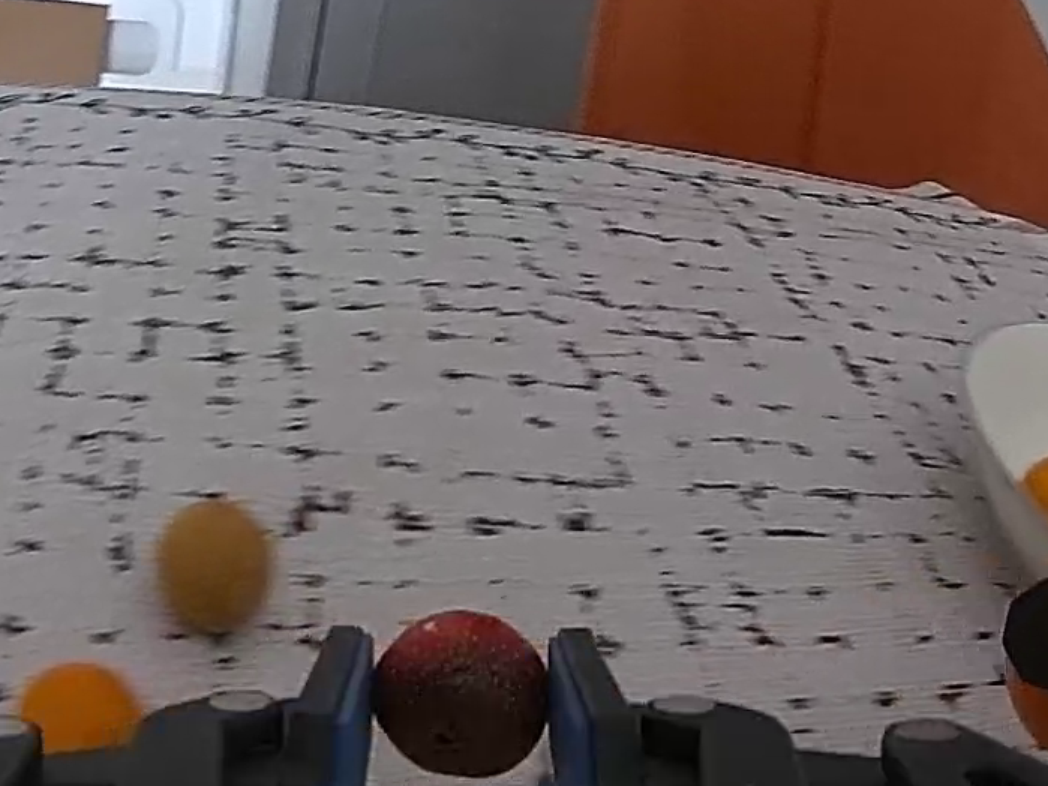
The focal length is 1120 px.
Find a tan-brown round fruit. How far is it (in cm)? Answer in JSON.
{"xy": [215, 551], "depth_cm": 22.5}
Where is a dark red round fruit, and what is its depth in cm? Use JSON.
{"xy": [464, 705], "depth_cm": 13.4}
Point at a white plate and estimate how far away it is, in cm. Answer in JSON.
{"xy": [1047, 395], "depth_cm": 35.8}
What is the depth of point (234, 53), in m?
1.663
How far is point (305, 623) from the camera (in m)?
0.240
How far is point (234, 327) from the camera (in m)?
0.331
